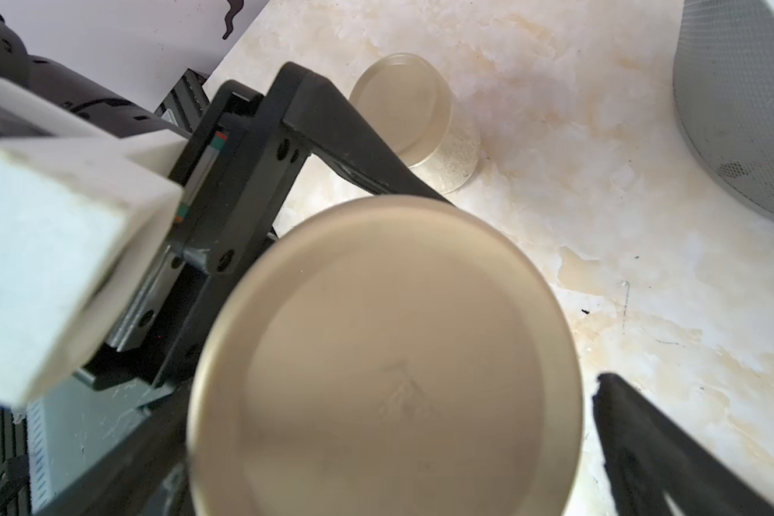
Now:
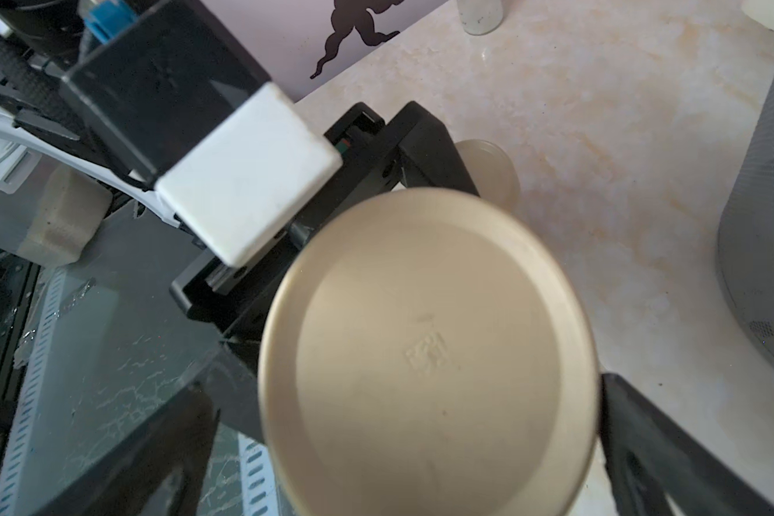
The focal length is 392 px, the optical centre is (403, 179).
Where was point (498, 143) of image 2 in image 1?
[431, 51]
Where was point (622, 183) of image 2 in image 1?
[566, 57]
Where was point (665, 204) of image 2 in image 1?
[615, 67]
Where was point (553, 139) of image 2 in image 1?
[487, 29]
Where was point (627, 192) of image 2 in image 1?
[573, 65]
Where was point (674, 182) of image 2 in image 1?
[621, 39]
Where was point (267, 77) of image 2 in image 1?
moved
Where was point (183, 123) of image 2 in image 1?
moved
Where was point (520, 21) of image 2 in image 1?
out of view
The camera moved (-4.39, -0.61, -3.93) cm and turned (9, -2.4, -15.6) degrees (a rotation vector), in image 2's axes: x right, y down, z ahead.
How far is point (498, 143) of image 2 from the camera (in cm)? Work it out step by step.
Same point in image 1: (431, 51)
Lens distortion: small, but non-square pixels can throw off triangulation
Depth by eye ≈ 48.5 cm
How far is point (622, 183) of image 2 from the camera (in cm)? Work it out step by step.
Same point in image 1: (566, 57)
Lens distortion: small, but non-square pixels can throw off triangulation
Depth by eye ≈ 40.2 cm
